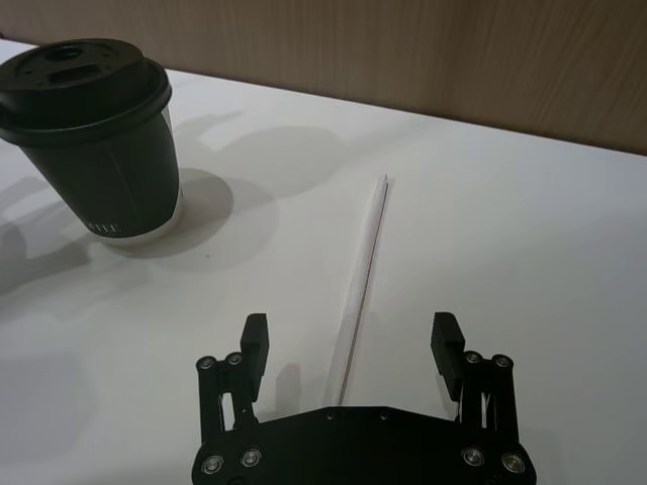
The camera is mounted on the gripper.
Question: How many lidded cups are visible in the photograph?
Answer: There is one lidded cup.

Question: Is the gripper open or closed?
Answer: It is open.

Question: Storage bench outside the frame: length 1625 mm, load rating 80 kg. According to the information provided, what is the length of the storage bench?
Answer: The storage bench is 1625 mm long.

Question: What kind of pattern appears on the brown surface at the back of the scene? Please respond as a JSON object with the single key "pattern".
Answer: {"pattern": "wood grain"}

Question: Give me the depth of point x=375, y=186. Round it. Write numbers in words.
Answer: thirty centimetres

